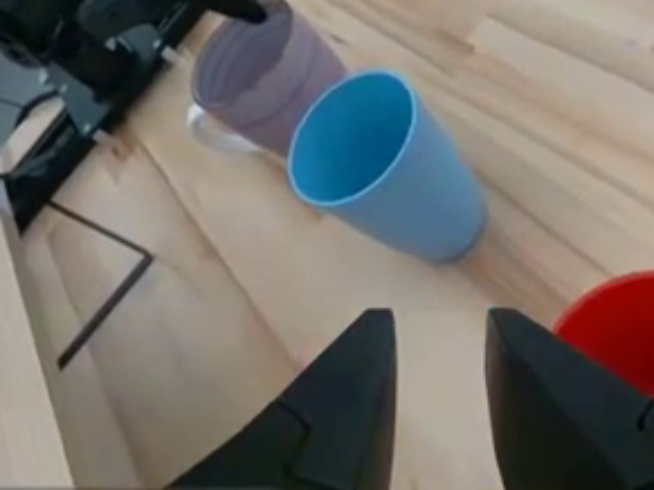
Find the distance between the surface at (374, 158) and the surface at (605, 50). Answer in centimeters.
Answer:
15.2 cm
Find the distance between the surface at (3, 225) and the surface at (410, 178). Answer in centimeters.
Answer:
26.5 cm
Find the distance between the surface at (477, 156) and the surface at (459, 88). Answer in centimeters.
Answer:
6.0 cm
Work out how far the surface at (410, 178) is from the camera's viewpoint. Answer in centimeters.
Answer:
34.5 cm, roughly.
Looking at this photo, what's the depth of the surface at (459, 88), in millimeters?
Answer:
The surface at (459, 88) sits about 475 mm away.
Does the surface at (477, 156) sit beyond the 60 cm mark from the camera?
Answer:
nope
